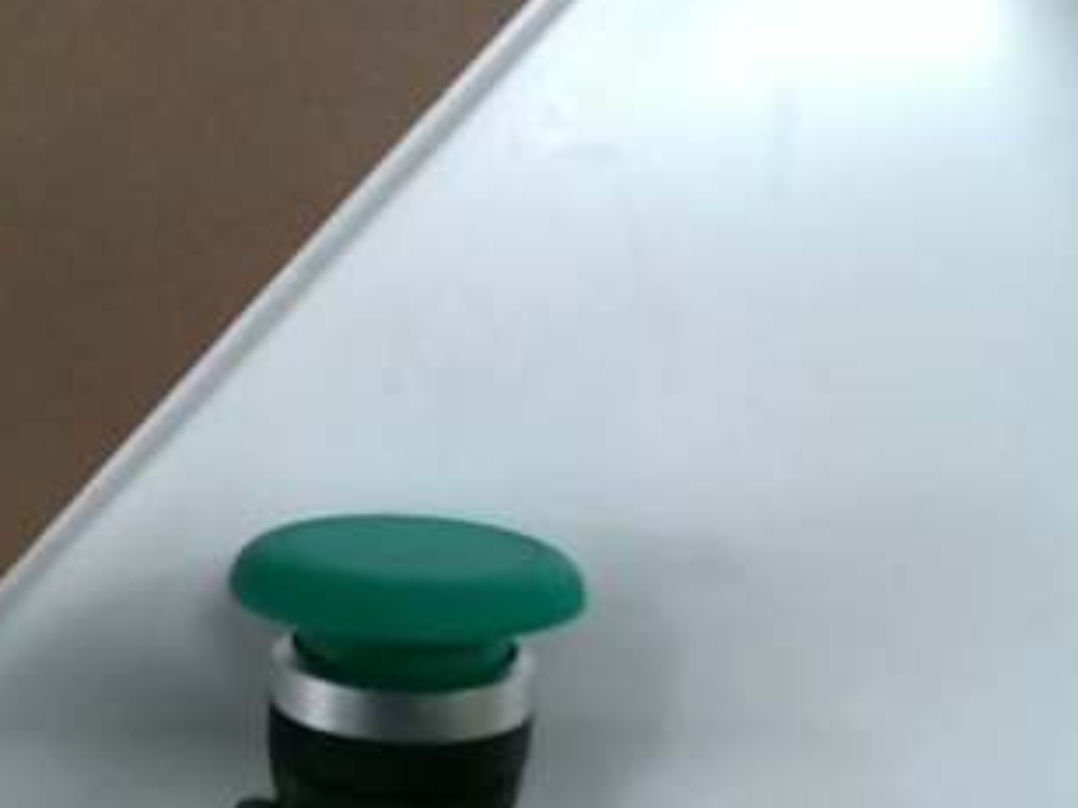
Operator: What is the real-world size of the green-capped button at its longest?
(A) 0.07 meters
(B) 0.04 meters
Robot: (B) 0.04 meters
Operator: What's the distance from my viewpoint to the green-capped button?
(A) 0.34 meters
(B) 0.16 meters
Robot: (B) 0.16 meters
